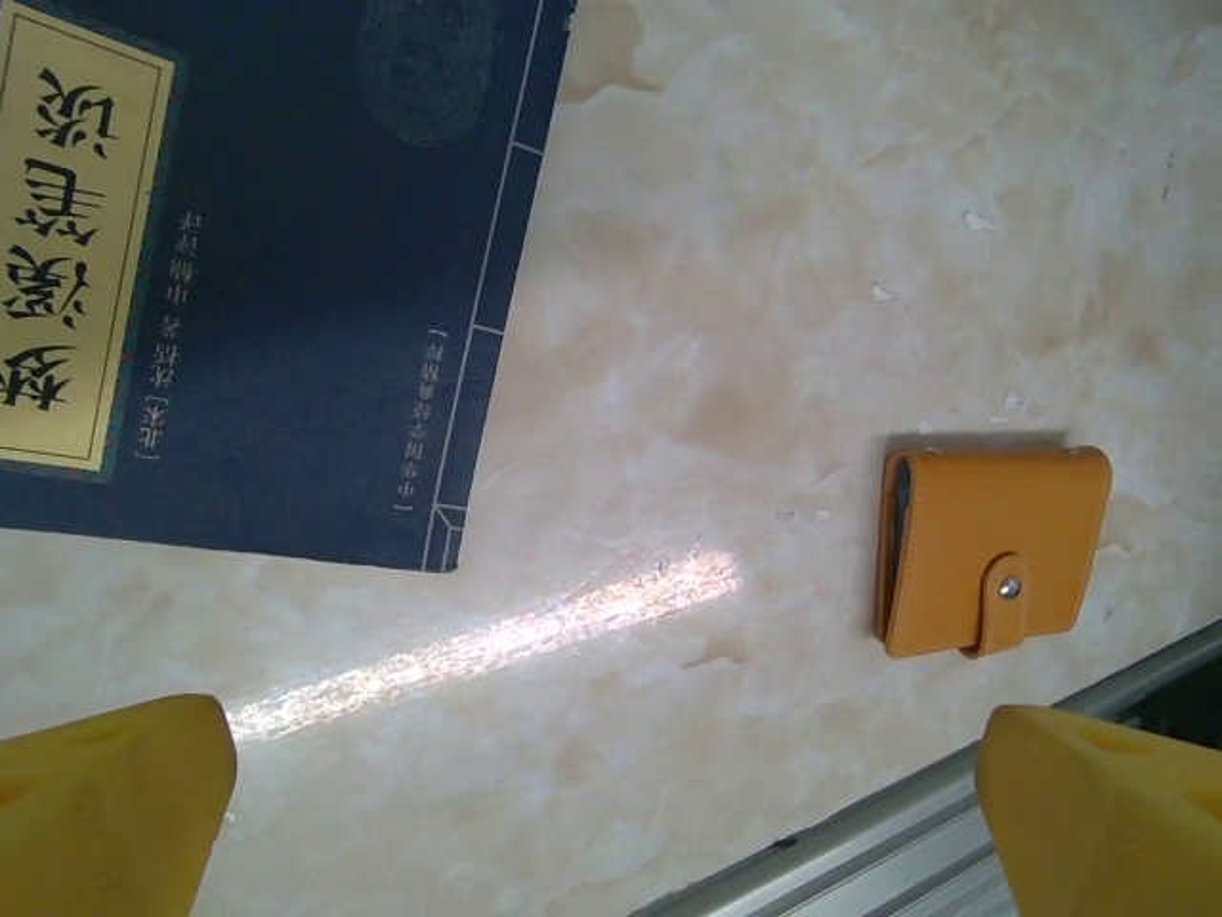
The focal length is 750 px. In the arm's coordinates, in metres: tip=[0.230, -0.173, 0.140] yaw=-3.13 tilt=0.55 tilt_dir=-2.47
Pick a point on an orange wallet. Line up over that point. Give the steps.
Orange wallet: at (993, 545)
Going straight down, the gripper lands at: (406, 540)
Gap right in the image ≈ 0.216 m
Gap up in the image ≈ -0.021 m
Image right, in the arm's axes = (cos(yaw), sin(yaw)) = (cos(-3.13), sin(-3.13)) = (-1.000, -0.012)
Image up, in the arm's axes = (-sin(yaw), cos(yaw)) = (0.012, -1.000)
Move = gap right * image right + gap up * image up = 0.216 * (-1.000, -0.012) + (-0.021) * (0.012, -1.000) = (-0.216, 0.018) m
New position = tip + move = (0.230, -0.173) + (-0.216, 0.018) = (0.014, -0.155) m
Distance to move = sqrt((-0.216)^2 + 0.018^2) = 0.217 m
Lined up to begin with (within 0.02 m)? 0.217 >= 0.02, so no
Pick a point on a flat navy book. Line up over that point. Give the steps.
Flat navy book: at (287, 249)
Going straight down, the gripper lands at: (406, 540)
Gap right in the image ≈ -0.027 m
Gap up in the image ≈ 0.074 m
Image right, in the arm's axes = (cos(yaw), sin(yaw)) = (cos(-3.13), sin(-3.13)) = (-1.000, -0.012)
Image up, in the arm's axes = (-sin(yaw), cos(yaw)) = (0.012, -1.000)
Move = gap right * image right + gap up * image up = -0.027 * (-1.000, -0.012) + 0.074 * (0.012, -1.000) = (0.028, -0.074) m
New position = tip + move = (0.230, -0.173) + (0.028, -0.074) = (0.258, -0.247) m
Distance to move = sqrt(0.028^2 + (-0.074)^2) = 0.079 m
Lined up to begin with (within 0.02 m)? 0.079 >= 0.02, so no
